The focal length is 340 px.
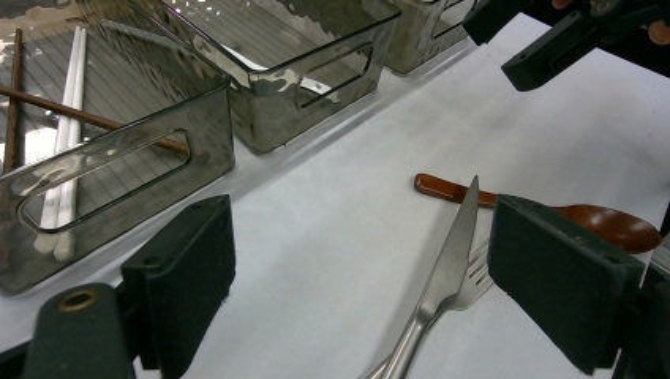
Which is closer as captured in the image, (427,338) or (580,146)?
(427,338)

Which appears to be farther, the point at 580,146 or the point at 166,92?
the point at 580,146

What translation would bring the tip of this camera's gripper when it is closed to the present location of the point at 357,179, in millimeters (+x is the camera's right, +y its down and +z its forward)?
(8, -16, 154)

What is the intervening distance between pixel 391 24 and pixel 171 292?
27.3 centimetres

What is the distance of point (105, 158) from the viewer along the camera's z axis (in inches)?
6.57

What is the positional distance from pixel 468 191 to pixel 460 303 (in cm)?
8.1

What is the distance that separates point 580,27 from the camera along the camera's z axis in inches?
6.52

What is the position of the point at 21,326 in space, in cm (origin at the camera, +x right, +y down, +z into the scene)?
(-16.1, 7.0, 17.5)

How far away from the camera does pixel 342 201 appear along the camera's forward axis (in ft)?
0.83

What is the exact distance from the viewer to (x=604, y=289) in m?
0.06

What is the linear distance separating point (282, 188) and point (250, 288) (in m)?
0.08

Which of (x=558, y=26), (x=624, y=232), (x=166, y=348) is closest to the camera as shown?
(x=166, y=348)

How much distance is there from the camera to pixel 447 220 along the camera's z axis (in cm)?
25.6

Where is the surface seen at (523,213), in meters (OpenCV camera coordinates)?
(0.044, 0.006, 0.079)

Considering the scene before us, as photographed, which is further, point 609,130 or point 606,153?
point 609,130

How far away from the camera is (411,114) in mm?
324

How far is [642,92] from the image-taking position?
41.6cm

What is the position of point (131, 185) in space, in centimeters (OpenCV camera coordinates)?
(-13.7, -0.3, 23.1)

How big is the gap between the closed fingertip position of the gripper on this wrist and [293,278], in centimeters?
11.5

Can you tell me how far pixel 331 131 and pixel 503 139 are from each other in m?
0.17

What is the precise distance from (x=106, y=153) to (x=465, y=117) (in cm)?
29.6

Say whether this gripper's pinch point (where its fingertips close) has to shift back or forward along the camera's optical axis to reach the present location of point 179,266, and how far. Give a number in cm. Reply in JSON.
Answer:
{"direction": "back", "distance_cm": 4.6}

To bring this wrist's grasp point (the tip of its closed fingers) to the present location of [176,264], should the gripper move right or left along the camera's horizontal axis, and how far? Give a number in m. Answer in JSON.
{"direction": "left", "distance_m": 0.040}

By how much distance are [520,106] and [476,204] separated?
0.576 ft

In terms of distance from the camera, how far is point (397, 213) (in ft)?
0.83

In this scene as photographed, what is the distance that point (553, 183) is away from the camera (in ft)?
0.97

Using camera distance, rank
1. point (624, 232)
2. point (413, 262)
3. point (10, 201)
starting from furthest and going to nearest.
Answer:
point (624, 232) > point (413, 262) > point (10, 201)
